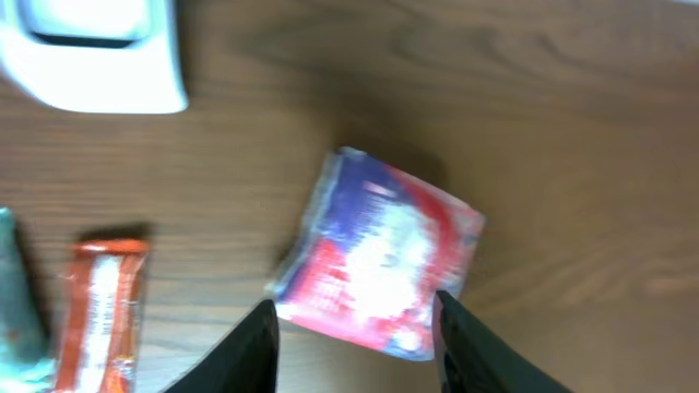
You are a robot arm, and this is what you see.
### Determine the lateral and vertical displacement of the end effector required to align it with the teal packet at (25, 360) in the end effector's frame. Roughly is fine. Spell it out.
left two hundred three millimetres, then down one hundred seventeen millimetres

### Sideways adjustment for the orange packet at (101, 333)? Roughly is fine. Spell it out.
left one hundred sixty-seven millimetres

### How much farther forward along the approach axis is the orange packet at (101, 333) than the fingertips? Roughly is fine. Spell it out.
one hundred four millimetres

